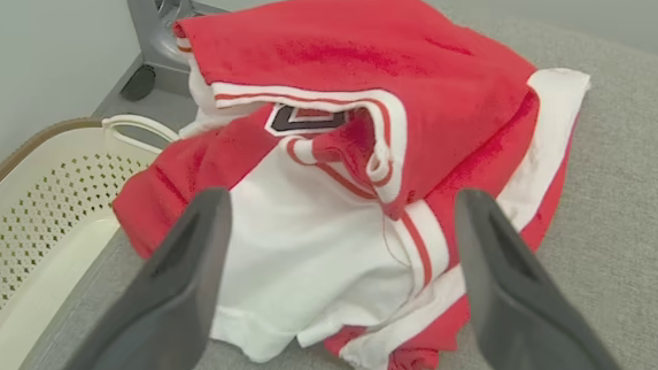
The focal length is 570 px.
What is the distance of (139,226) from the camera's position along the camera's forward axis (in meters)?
0.307

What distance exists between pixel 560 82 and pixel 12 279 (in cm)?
58.5

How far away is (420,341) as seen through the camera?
9.18 inches

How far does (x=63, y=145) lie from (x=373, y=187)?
559 millimetres

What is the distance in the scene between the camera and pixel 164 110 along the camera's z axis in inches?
34.13

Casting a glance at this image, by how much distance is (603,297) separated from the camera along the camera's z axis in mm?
288

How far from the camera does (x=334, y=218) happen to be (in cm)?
23.9

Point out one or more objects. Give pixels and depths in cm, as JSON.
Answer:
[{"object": "cream basket", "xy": [7, 276], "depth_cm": 60.8}]

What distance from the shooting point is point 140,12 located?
2.627ft

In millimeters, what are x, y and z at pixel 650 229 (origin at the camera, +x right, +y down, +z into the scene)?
(180, 25, 315)

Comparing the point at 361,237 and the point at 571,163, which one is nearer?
the point at 361,237

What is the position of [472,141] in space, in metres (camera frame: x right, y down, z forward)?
(0.062, -0.019, 0.241)

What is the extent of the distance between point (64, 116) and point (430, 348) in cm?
62.1

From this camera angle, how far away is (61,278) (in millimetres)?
643

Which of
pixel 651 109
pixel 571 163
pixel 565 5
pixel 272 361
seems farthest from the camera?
pixel 565 5

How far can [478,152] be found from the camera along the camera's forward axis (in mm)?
251

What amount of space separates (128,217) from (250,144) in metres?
0.102

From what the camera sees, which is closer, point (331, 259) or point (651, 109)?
point (331, 259)
